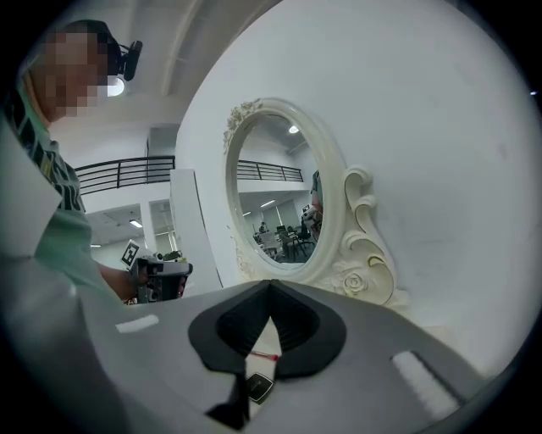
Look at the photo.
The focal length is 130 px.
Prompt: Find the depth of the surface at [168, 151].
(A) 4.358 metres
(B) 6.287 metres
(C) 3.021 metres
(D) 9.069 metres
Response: C

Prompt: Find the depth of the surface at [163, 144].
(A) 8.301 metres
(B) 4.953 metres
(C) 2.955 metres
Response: C

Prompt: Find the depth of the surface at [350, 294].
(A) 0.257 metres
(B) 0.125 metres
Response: A

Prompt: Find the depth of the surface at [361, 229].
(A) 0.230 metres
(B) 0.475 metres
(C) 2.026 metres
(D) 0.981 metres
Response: A

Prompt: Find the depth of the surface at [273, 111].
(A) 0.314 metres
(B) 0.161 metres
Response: A

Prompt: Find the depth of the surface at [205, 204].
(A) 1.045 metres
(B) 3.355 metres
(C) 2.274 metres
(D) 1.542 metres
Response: A

